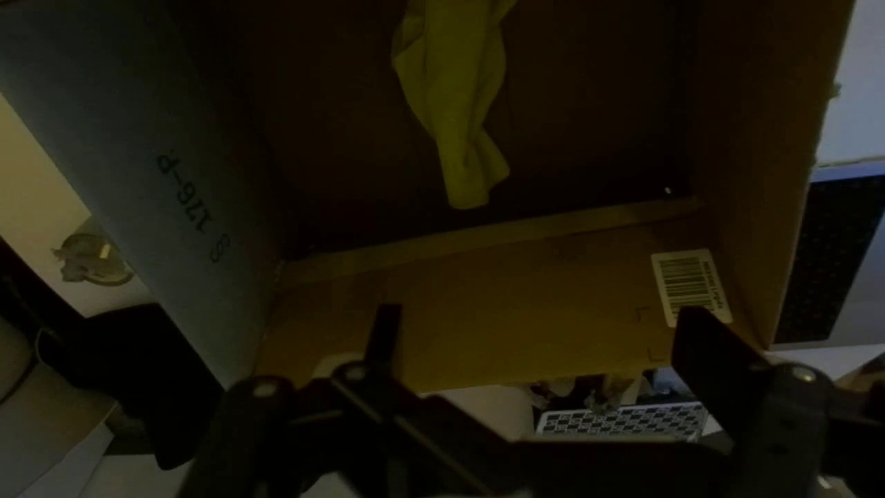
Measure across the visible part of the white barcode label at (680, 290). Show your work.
True size ≈ 5.2 cm
Endpoints: (659, 296), (720, 281)
Size in pixels = √((720 − 659)² + (296 − 281)²) = 63 px
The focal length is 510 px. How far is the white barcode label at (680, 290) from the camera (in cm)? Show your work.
Depth = focal length × true size / size in pixels = 510 × 5.2 / 63 = 42.1 cm
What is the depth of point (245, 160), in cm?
53.1
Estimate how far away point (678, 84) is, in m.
0.50
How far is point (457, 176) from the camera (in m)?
0.53
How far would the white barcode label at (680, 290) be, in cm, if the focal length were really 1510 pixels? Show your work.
Depth = focal length × true size / size in pixels = 1510 × 5.2 / 63 = 124.6 cm
